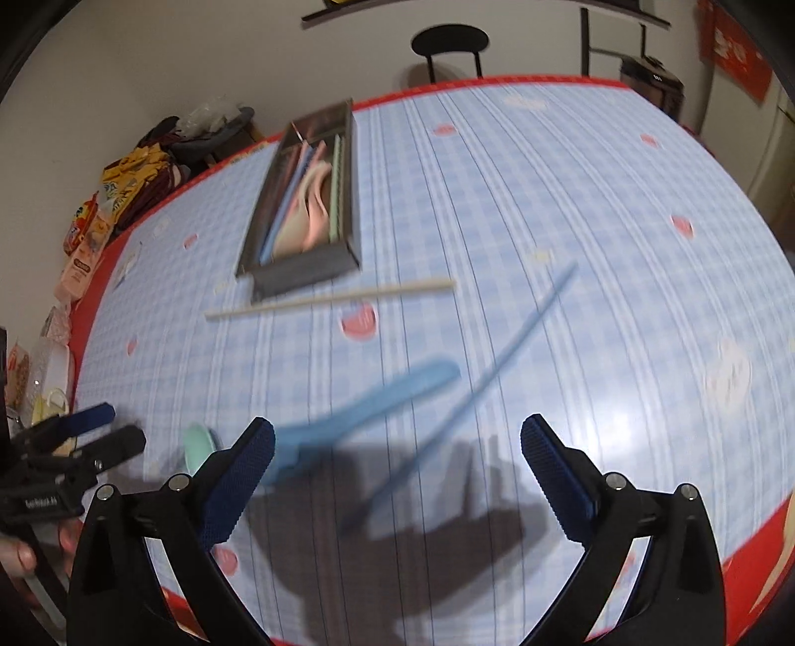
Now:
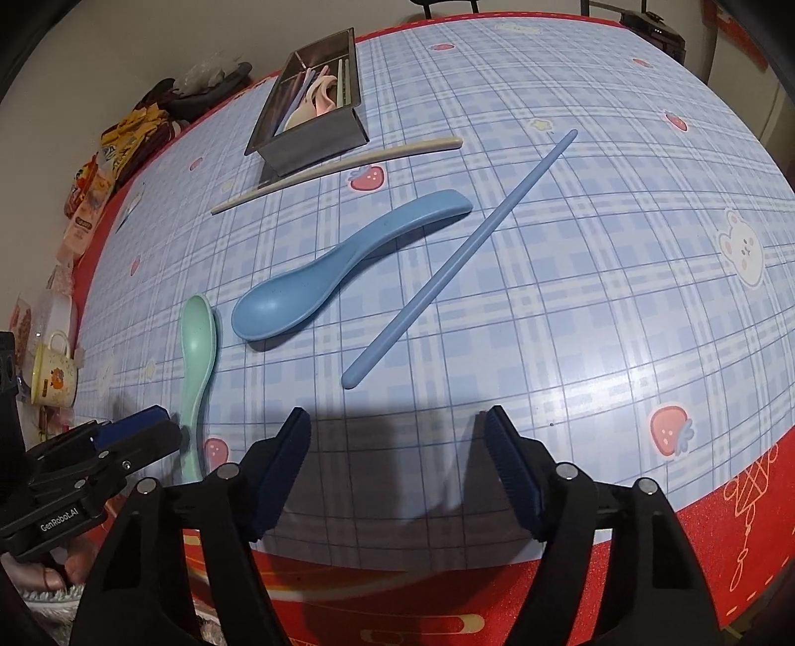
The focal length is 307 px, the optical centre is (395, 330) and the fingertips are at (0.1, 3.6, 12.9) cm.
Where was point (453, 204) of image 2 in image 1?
[441, 378]
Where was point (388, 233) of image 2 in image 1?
[376, 411]
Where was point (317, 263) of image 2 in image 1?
[310, 427]
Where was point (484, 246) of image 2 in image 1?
[467, 419]
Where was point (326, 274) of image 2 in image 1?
[318, 440]
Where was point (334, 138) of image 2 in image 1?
[326, 267]
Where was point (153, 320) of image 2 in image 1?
[154, 418]
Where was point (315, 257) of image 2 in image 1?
[308, 412]
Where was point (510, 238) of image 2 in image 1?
[492, 411]
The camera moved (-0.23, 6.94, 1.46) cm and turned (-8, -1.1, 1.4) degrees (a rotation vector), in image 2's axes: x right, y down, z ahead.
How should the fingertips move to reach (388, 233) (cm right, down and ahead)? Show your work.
In image 1: (376, 411)
Lens distortion: small
With the camera's turn undone = (376, 411) rotated by (8, 1.1, -1.4) degrees = (384, 367)
Parallax in y = 367 − 233 = 134 px
Pixels from centre = 367 − 330 = 37 px
Depth = (focal length × move down − pixels from centre × move ahead) / parallax = (307 × 6.94 − 37 × 1.46) / 134 = (2130.58 − 54.02) / 134 = 2076.56 / 134 = 15.5 cm
Right of the camera ≈ -0.4 cm
Down from the camera ≈ -5.1 cm
From the fingertips = (right, down, depth) − fingertips = (-0.4, -5.1, 15.5) − (0.1, 3.6, 12.9) = (-0.5, -8.7, 2.6) cm
Between the fingers? no
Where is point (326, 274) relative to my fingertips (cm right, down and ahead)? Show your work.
In image 1: (318, 440)
Lens distortion: too large to triangulate
Estimated depth ≈ 15.7 cm
Right of the camera ≈ -3.7 cm
Down from the camera ≈ -3.0 cm
From the fingertips = (right, down, depth) − fingertips = (-3.7, -3.0, 15.7) − (0.1, 3.6, 12.9) = (-3.8, -6.6, 2.8) cm
Between the fingers? no
